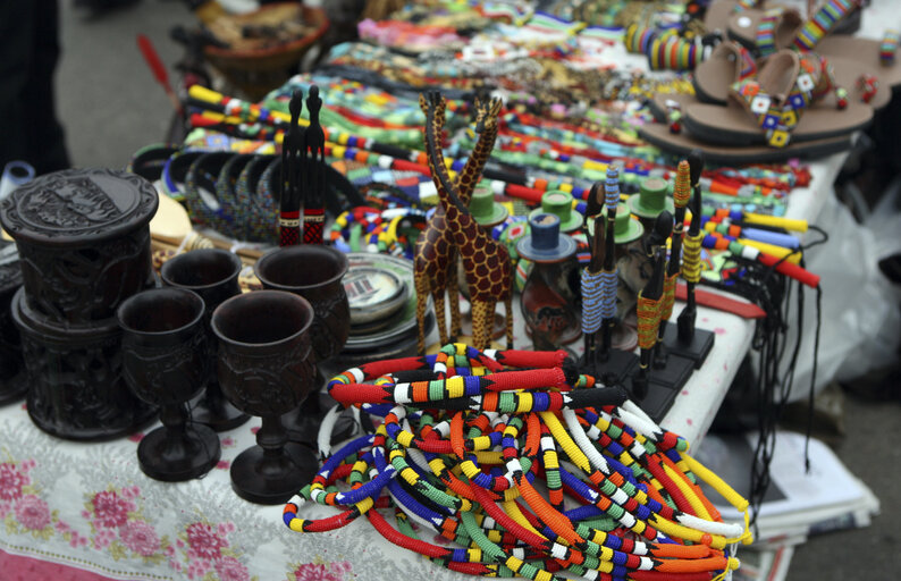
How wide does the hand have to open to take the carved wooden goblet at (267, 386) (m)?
Roughly 0.067 metres.
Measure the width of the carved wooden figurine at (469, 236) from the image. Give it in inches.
2.6 inches
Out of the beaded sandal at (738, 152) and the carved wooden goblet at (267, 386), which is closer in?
The carved wooden goblet is closer.
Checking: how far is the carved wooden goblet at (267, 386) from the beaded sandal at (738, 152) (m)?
0.764 metres or so.
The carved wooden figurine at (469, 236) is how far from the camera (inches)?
I'd say 42.5 inches.
